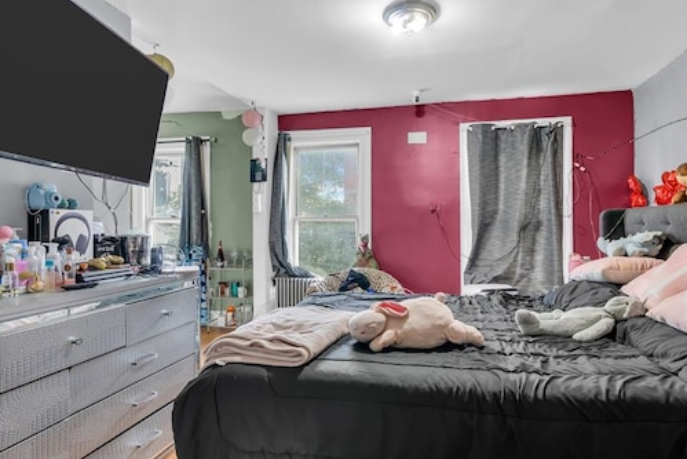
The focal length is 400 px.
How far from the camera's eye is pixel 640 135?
137 inches

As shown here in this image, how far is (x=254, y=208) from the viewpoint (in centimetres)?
449

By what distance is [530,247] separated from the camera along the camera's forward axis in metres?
3.92

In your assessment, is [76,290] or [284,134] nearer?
[76,290]

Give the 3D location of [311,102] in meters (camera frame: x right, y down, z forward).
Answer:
(-0.32, -1.32, 4.20)

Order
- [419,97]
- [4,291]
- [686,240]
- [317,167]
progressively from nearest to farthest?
1. [4,291]
2. [686,240]
3. [419,97]
4. [317,167]

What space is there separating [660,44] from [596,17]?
0.75 metres

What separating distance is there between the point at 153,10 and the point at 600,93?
12.6 feet

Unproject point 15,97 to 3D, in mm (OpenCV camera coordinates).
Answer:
(-1316, -535, 1701)

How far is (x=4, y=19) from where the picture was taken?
1.60m

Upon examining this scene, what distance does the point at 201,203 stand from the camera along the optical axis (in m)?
4.67

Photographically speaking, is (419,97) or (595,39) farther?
(419,97)

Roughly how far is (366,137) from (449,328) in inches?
125

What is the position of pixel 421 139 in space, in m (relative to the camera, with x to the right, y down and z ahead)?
(0.84, -0.95, 4.22)

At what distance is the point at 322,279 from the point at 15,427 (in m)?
2.84

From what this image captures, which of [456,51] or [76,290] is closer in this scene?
[76,290]

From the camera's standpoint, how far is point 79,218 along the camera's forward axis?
212 centimetres

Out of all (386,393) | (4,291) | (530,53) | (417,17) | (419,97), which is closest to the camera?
(386,393)

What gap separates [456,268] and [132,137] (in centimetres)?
312

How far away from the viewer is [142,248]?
95.2 inches

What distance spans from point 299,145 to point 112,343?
322cm

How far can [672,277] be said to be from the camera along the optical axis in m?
1.56

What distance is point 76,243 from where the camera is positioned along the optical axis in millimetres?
2115
